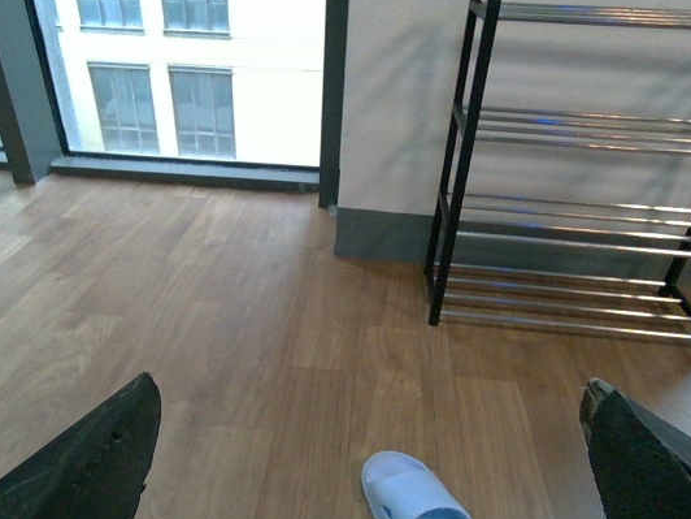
When the surface at (x=327, y=279) and the surface at (x=144, y=147) are compared by distance to the camera, the closer is the surface at (x=327, y=279).
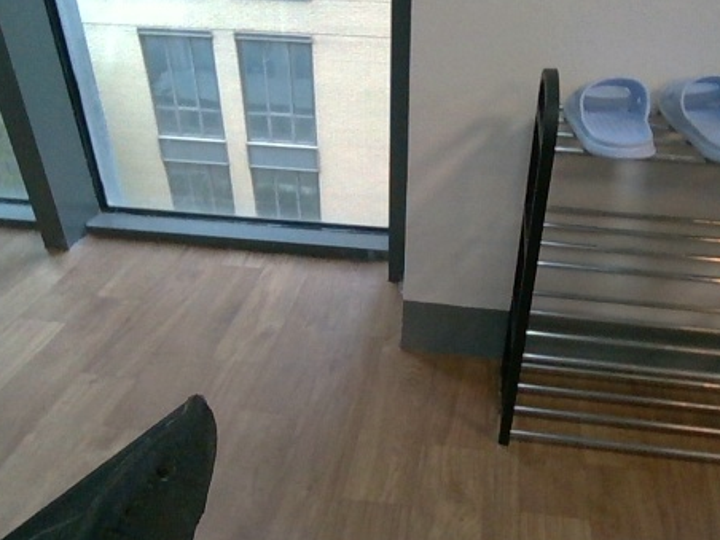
When the surface at (x=126, y=306) and the surface at (x=169, y=520) are compared by distance to the camera, the closer is the surface at (x=169, y=520).
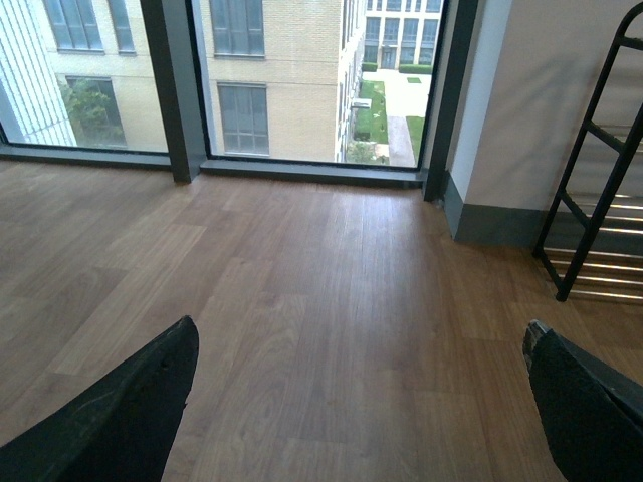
When the surface at (x=189, y=348) and the surface at (x=340, y=239) are compared by distance to the camera, the closer is the surface at (x=189, y=348).
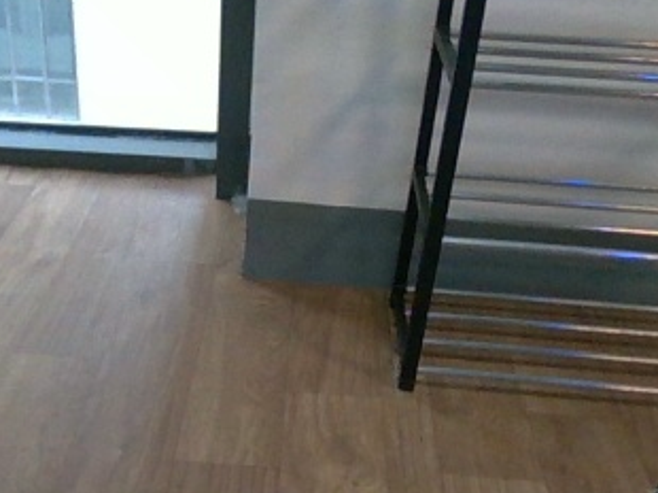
When the surface at (x=66, y=262) and the surface at (x=130, y=115) are compared by distance to the camera, the closer is the surface at (x=66, y=262).
